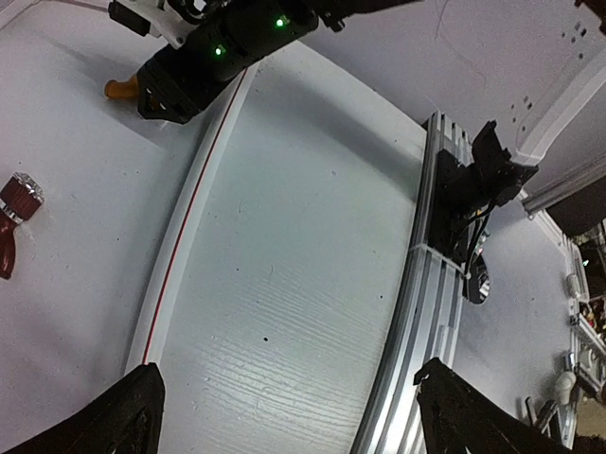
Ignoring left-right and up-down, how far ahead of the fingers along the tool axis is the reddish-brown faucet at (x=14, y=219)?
0.118m
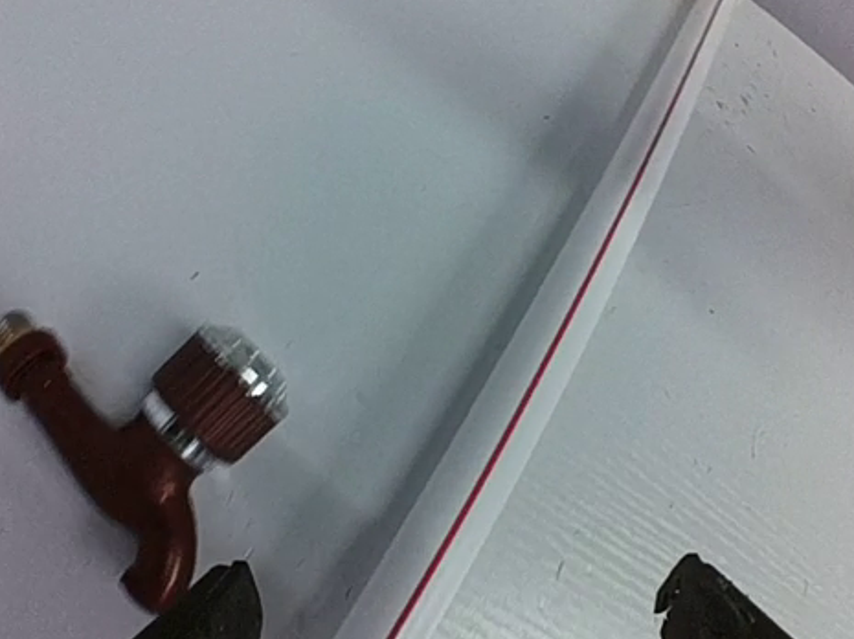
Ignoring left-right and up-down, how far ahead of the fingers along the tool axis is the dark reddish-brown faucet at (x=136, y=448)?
0.064m
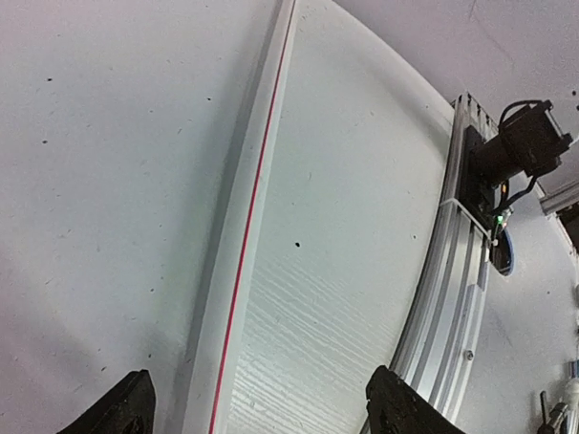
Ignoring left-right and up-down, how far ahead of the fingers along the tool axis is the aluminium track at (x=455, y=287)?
0.178m
